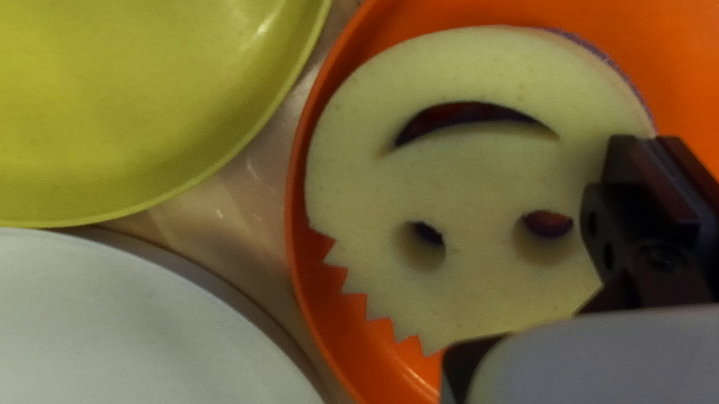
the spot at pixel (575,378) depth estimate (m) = 0.071
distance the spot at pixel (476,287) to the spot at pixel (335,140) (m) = 0.061
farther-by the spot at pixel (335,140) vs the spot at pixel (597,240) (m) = 0.038
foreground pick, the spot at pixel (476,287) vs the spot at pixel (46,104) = spot at pixel (476,287)
